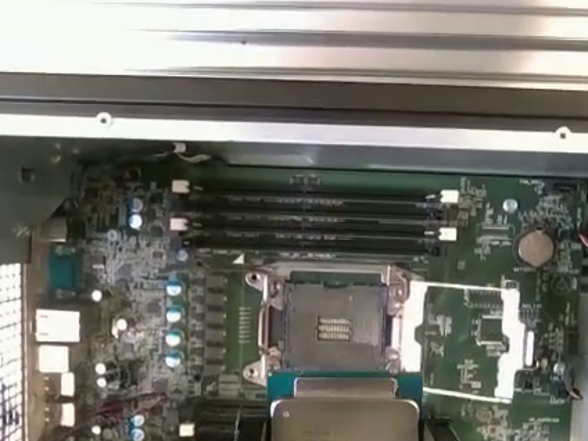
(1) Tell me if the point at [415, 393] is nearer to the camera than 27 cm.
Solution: Yes
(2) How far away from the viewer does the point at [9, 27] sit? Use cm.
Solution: Around 16.8 cm.
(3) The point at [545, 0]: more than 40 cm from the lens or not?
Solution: No
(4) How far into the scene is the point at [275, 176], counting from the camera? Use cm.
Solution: Its depth is about 31.5 cm.
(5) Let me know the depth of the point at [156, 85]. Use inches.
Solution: That's 6.6 in.
